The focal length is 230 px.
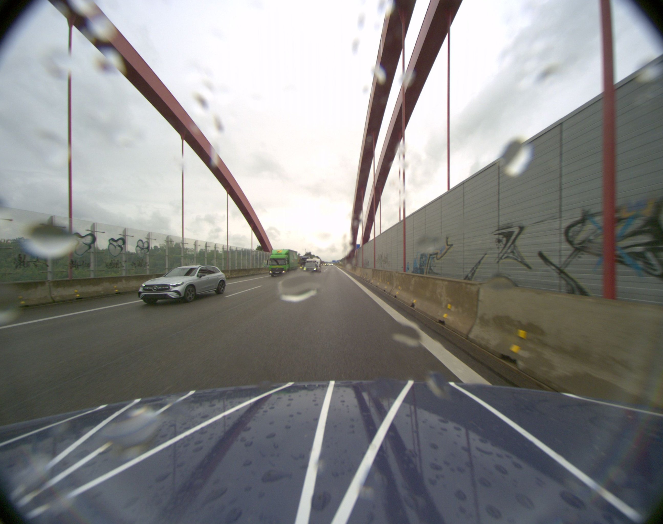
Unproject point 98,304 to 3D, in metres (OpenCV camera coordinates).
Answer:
(-10.92, 1.86, 10.83)

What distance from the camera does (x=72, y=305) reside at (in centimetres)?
1097

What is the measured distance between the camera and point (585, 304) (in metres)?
4.68

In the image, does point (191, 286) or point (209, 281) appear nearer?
point (191, 286)

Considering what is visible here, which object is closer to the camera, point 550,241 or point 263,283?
point 550,241

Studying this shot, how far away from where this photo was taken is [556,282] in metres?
5.38

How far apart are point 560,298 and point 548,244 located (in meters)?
1.26

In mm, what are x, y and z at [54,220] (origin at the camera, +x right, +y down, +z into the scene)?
(-13653, -2155, 11421)

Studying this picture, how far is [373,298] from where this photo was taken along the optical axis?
1031 cm

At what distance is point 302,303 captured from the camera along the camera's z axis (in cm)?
977

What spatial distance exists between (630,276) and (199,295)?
13.3 m

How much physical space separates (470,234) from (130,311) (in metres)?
13.5

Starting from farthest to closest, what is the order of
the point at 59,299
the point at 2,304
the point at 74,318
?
the point at 59,299, the point at 2,304, the point at 74,318

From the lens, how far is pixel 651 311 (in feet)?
12.2

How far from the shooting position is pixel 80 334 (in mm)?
6073

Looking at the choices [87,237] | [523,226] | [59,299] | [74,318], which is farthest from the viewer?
[87,237]

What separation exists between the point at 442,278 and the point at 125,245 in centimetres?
1942

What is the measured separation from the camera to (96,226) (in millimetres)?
13448

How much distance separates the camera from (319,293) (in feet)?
41.7

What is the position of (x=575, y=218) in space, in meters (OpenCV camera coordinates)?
(5.18, -0.98, 4.96)

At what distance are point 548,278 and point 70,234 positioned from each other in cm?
2180

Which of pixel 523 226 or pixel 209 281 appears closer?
pixel 523 226

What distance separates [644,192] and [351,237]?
4421cm
